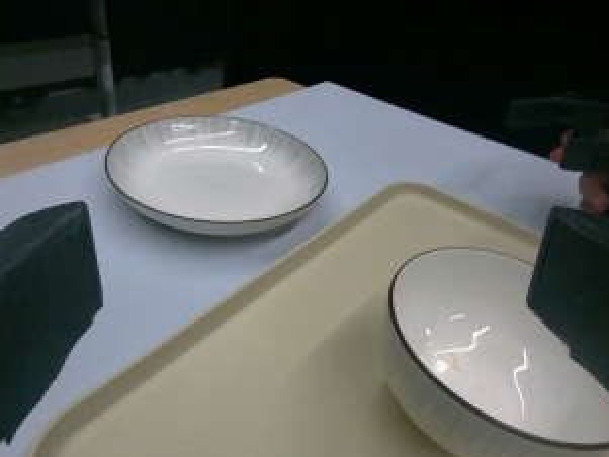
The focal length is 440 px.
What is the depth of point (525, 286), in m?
0.238
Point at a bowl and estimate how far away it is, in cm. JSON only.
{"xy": [219, 176], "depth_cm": 39.8}
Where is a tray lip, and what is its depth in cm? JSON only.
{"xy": [138, 371], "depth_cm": 22.2}
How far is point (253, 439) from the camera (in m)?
0.209
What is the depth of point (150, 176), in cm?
37.7
